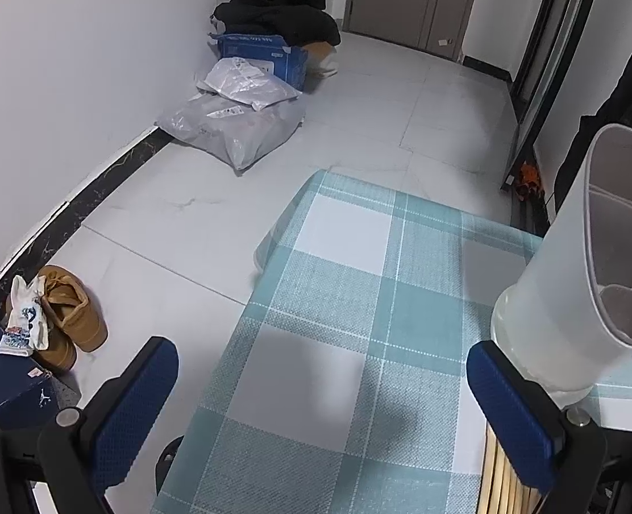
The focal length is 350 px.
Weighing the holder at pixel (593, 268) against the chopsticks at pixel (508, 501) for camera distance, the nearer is the holder.
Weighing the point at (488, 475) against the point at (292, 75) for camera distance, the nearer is the point at (488, 475).
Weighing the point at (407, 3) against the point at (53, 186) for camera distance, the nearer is the point at (53, 186).
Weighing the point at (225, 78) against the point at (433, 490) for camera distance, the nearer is the point at (433, 490).
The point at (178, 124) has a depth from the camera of 39.0 inches.
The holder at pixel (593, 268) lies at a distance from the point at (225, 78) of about 46.6 inches.
